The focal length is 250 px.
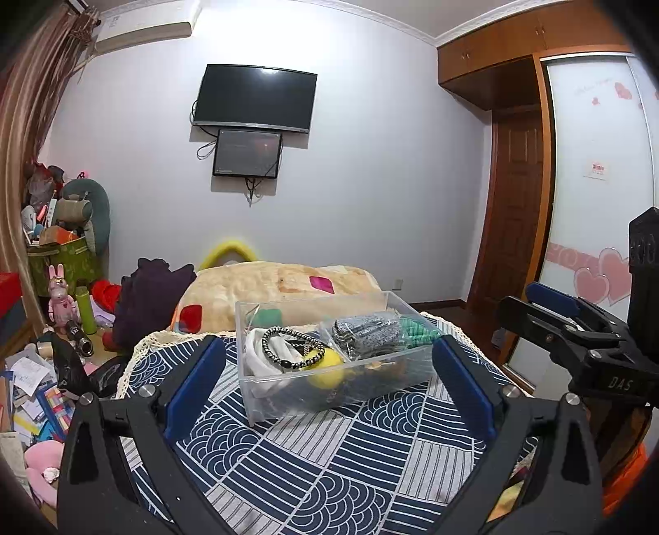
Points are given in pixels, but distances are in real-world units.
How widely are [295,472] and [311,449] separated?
0.033 metres

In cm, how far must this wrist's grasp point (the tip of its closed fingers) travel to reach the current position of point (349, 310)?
29.2

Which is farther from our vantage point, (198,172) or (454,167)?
(454,167)

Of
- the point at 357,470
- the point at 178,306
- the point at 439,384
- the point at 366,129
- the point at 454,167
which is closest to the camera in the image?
the point at 357,470

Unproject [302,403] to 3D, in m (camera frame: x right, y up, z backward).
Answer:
(-0.030, -0.148, -0.243)

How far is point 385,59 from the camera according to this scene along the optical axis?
1.442 metres

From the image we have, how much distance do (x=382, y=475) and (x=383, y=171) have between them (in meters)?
1.801

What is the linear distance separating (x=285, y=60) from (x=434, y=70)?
4.284ft

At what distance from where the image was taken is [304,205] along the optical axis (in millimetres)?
1609

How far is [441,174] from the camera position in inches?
73.88

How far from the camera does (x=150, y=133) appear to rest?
1.133 m

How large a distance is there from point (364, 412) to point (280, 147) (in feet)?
4.822

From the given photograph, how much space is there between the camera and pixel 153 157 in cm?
118.9

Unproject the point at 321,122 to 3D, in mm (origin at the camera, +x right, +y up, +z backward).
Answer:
(-57, 949, -1472)

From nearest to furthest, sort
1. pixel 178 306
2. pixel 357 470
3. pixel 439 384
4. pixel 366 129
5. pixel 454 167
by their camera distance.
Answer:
pixel 357 470 < pixel 439 384 < pixel 178 306 < pixel 366 129 < pixel 454 167

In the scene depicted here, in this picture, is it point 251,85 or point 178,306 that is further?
point 251,85

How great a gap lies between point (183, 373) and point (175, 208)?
1.608 metres

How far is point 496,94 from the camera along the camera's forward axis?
4.741 ft

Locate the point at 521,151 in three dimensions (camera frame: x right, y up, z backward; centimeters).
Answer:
(167.8, 101.2, -157.8)

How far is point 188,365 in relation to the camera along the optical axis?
0.270ft

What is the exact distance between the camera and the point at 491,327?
1883mm

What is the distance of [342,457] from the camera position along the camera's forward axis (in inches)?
7.87

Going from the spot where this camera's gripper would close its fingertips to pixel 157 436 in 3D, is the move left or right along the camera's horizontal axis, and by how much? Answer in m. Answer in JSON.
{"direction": "left", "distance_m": 0.046}

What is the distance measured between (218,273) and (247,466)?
2.416ft

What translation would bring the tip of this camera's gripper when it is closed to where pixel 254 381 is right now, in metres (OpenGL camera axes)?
(-0.069, -0.070, -0.076)

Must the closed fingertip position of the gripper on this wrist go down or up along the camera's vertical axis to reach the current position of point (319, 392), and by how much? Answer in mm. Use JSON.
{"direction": "down", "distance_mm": 98}

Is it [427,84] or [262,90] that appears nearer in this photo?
[262,90]
